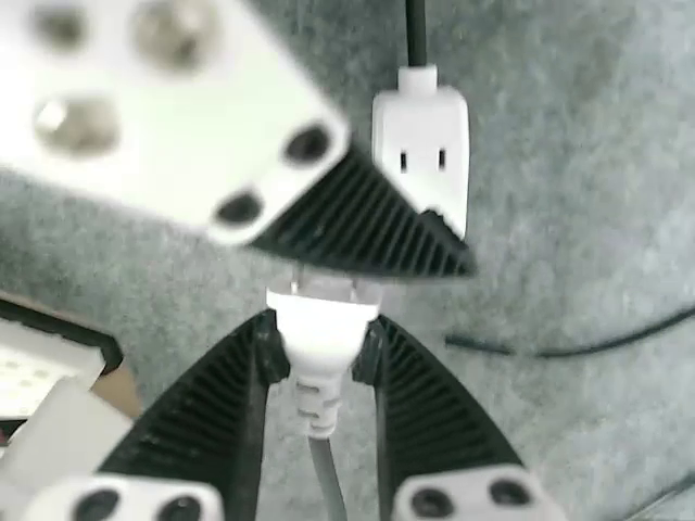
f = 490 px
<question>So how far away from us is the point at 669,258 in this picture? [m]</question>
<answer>0.196 m</answer>
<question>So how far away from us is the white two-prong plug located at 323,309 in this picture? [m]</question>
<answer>0.109 m</answer>
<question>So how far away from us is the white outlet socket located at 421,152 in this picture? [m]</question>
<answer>0.161 m</answer>
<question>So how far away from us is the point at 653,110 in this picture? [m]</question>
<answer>0.171 m</answer>
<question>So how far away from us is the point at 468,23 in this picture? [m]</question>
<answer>0.158 m</answer>
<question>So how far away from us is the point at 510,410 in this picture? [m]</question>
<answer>0.227 m</answer>
